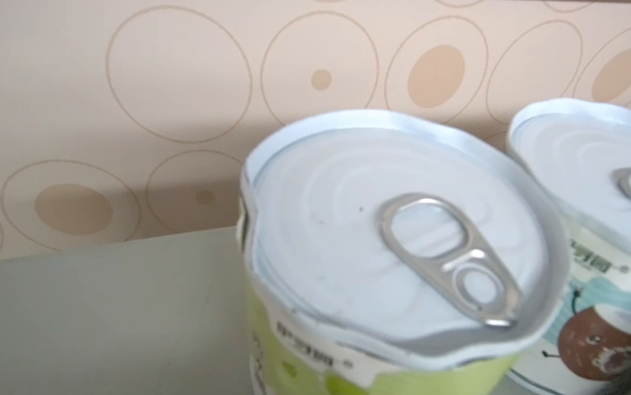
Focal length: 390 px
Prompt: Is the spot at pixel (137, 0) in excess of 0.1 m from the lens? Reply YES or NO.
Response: YES

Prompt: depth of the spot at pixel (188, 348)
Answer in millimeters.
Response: That's 124 mm.

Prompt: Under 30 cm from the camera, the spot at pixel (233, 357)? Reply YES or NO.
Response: YES

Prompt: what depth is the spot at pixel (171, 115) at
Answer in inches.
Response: The camera is 13.4 in from the spot at pixel (171, 115).

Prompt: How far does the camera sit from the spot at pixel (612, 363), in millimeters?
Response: I'd say 97 mm.

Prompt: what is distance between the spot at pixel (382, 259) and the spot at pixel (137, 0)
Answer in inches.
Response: It's about 11.1 in.

